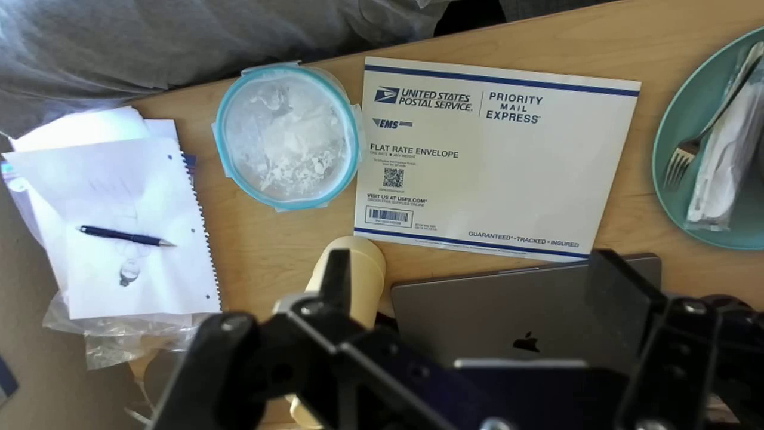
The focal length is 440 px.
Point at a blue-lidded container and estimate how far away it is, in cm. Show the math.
Location: (286, 137)
Opposite edges: (277, 64), (295, 210)
Apparent span = sqrt((295 - 277)^2 + (210 - 64)^2) = 147 px
Physical span: about 15.9 cm
Depth = focal length * physical span / apparent span = 440 * 15.9 / 147 = 47.6 cm
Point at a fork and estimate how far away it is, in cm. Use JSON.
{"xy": [687, 155], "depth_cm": 50.5}
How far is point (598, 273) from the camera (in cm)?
15.3
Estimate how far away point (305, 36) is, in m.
0.496
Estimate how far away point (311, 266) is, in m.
0.623
